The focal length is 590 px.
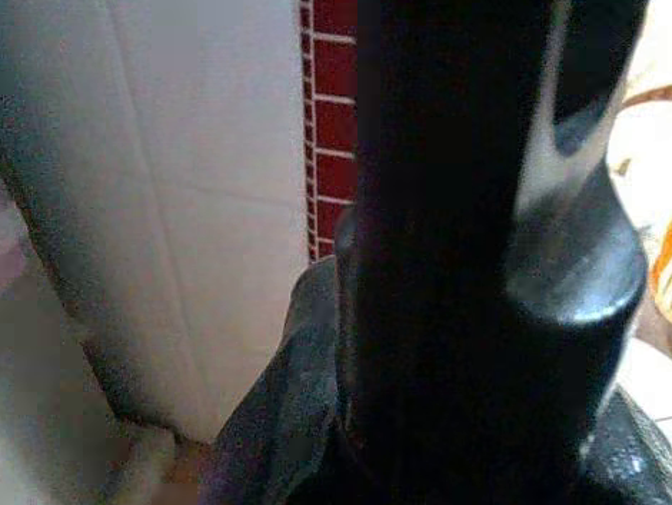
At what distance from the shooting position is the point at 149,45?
546mm

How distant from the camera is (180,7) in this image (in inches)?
20.23

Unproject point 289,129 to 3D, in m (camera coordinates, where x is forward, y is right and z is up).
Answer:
(0.547, -0.042, 0.113)

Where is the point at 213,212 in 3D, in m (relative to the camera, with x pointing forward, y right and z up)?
(0.643, -0.131, 0.043)

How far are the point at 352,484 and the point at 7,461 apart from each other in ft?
2.242

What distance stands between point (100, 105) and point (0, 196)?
0.129 meters

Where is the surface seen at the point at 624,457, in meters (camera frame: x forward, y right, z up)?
(0.057, 0.030, -0.021)

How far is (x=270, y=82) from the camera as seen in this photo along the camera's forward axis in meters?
0.524

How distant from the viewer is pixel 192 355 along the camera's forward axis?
0.824 m

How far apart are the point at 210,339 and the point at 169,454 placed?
0.841ft

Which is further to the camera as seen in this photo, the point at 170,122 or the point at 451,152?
the point at 170,122

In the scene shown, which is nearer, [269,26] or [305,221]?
[269,26]

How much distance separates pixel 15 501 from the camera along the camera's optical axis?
0.642m

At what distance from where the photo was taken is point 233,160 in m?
0.592

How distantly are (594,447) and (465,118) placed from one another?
3.7 centimetres

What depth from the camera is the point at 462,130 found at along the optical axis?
0.048m

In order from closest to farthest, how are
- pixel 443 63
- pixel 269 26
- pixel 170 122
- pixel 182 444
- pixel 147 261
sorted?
pixel 443 63
pixel 269 26
pixel 170 122
pixel 147 261
pixel 182 444

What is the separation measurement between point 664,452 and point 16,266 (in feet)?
2.071

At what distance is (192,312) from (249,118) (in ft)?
1.014

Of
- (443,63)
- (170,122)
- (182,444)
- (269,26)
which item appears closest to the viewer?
(443,63)

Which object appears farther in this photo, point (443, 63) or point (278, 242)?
point (278, 242)

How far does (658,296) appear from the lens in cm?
108.6

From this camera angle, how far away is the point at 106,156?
64.7cm
